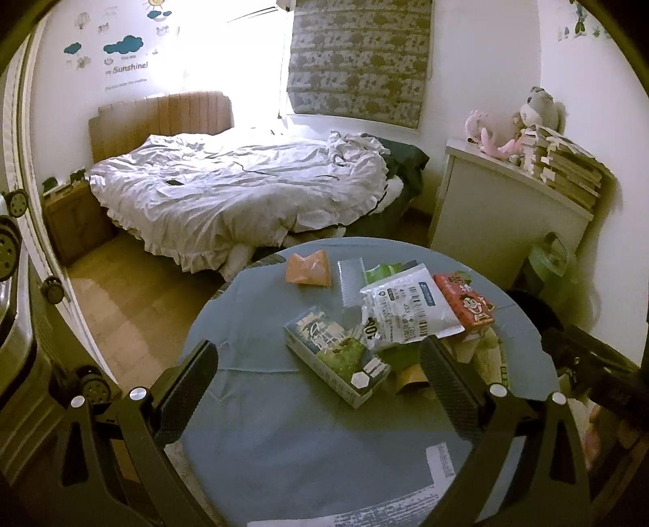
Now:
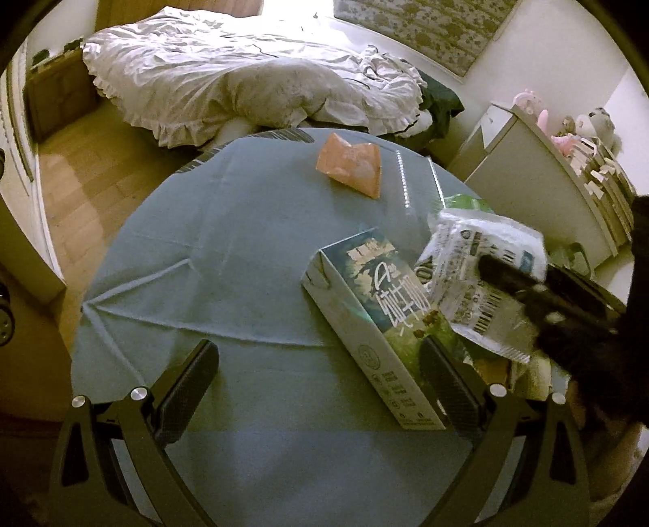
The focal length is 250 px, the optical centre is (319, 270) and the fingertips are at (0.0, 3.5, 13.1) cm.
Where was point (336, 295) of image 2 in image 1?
[297, 344]
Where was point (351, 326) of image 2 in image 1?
[306, 356]
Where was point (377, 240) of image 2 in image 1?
[313, 312]
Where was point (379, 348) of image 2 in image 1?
[317, 362]
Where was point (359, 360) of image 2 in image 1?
[318, 373]
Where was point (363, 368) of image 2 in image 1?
[321, 377]
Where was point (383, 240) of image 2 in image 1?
[317, 311]
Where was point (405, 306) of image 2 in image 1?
[328, 340]
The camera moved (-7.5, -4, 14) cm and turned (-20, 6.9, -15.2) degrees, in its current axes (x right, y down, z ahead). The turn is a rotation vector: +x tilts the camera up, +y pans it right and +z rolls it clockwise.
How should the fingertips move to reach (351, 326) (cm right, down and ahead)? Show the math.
Match in image 1: (306, 356)
Lens distortion: small
With the camera's turn undone = (306, 356) rotated by (20, -6.9, 15.2) degrees = (267, 257)
Disparity in x = 267 - 351 = -84 px
Pixels from centre = 267 - 319 = -52 px
Depth = (focal length * move right - pixels from centre * move ahead) / disparity = (250 * (-7.5) - (-52) * 14) / (-84) = (-1875 - (-728)) / (-84) = -1147 / (-84) = 13.7 cm
Right of the camera = (x - centre x) * depth / focal length = (351 - 319) * 13.7 / 250 = 1.8 cm
Down from the camera = (y - centre y) * depth / focal length = (326 - 270) * 13.7 / 250 = 3.1 cm
From the fingertips = (right, down, depth) - fingertips = (1.8, 3.1, 13.7) - (0.0, 3.5, 13.1) = (1.8, -0.4, 0.6) cm
Between the fingers? maybe
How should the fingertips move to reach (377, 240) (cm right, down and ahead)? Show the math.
Match in image 1: (313, 312)
Lens distortion: small
With the camera's turn undone = (313, 312) rotated by (20, -6.9, 15.2) degrees = (283, 218)
Disparity in x = 283 - 377 = -94 px
Pixels from centre = 283 - 319 = -36 px
Depth = (focal length * move right - pixels from centre * move ahead) / disparity = (250 * (-7.5) - (-36) * 14) / (-94) = (-1875 - (-504)) / (-94) = -1371 / (-94) = 14.6 cm
Right of the camera = (x - centre x) * depth / focal length = (377 - 319) * 14.6 / 250 = 3.4 cm
Down from the camera = (y - centre y) * depth / focal length = (240 - 270) * 14.6 / 250 = -1.8 cm
From the fingertips = (right, down, depth) - fingertips = (3.4, -1.8, 14.6) - (0.0, 3.5, 13.1) = (3.4, -5.3, 1.5) cm
Between the fingers? no
